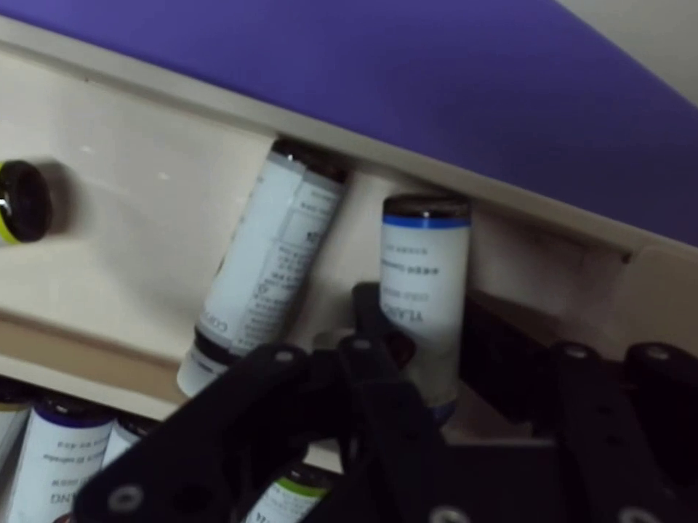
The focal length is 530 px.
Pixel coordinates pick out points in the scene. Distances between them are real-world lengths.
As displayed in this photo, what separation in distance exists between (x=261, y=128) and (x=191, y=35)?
0.134ft

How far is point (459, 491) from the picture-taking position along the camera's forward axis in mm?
75

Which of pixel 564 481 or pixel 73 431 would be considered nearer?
pixel 564 481

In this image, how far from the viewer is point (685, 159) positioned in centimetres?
17.5

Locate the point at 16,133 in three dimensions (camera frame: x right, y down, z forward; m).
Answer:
(-0.100, -0.039, 0.155)

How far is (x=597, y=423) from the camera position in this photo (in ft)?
0.313

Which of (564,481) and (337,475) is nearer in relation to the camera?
(564,481)

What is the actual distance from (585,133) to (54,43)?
0.504ft

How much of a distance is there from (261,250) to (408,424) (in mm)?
71

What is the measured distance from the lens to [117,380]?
15.1cm

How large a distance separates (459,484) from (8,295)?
152 mm

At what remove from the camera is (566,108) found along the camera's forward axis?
0.169 m

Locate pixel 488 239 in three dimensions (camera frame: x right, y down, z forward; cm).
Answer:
(4.4, -0.7, 17.3)

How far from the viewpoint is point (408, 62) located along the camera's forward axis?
163 millimetres

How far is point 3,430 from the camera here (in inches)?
6.08

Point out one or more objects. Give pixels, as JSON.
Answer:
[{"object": "blue band", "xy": [426, 222]}]

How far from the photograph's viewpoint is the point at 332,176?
147 mm

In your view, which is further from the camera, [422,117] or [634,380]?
[422,117]
